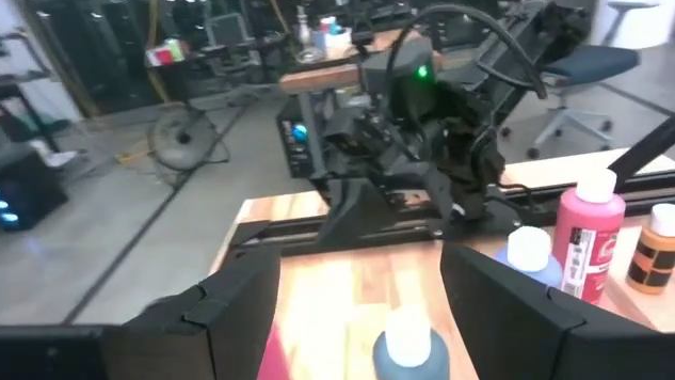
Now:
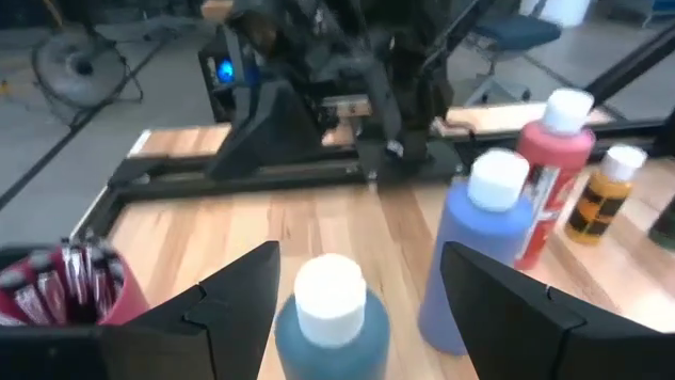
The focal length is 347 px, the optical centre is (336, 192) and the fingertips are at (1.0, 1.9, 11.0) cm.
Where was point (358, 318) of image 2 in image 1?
[427, 346]
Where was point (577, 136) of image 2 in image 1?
[609, 203]
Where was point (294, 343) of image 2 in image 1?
[386, 364]
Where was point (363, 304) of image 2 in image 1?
[430, 338]
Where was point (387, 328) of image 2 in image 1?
[447, 355]
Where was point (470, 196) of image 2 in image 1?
[509, 261]
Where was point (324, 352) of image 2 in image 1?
[405, 369]
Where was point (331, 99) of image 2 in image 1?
[402, 189]
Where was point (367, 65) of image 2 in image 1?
[425, 170]
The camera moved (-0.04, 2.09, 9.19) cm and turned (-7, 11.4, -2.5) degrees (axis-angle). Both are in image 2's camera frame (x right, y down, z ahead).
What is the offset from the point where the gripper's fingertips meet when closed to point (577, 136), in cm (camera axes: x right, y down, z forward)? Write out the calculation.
Match in image 1: (609, 203)
Lens distortion: small
With the camera's turn undone = (609, 203) rotated by (7, -11.4, 2.5) degrees = (512, 171)
Parallax in x = 512 − 577 = -65 px
Pixels from centre = 512 − 336 = 176 px
Depth = (focal length × move right − pixels from centre × move ahead) ÷ parallax = (347 × (-0.04) − 176 × 9.19) ÷ (-65) = (-13.88 − 1617.44) ÷ (-65) = -1631.32 ÷ (-65) = 25.1 cm
Right of the camera ≈ 17.7 cm
Down from the camera ≈ -4.1 cm
From the fingertips = (right, down, depth) − fingertips = (17.7, -4.1, 25.1) − (1.0, 1.9, 11.0) = (16.7, -6.0, 14.1) cm
Between the fingers? no
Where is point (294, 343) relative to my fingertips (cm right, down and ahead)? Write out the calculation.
Match in image 1: (386, 364)
Lens distortion: small
With the camera's turn undone = (386, 364) rotated by (7, -11.4, 2.5) degrees = (310, 313)
Parallax in y = 313 − 343 = -30 px
Pixels from centre = 313 − 192 = 121 px
Depth = (focal length × move down − pixels from centre × move ahead) ÷ parallax = (347 × 2.09 − 121 × 9.19) ÷ (-30) = (725.23 − 1111.99) ÷ (-30) = -386.76 ÷ (-30) = 12.9 cm
Right of the camera = (x − centre x) × depth ÷ focal length = (294 − 336) × 12.9 ÷ 347 = -1.6 cm
Down from the camera = (y − centre y) × depth ÷ focal length = (343 − 192) × 12.9 ÷ 347 = 5.6 cm
From the fingertips = (right, down, depth) − fingertips = (-1.6, 5.6, 12.9) − (1.0, 1.9, 11.0) = (-2.6, 3.7, 1.9) cm
Between the fingers? no
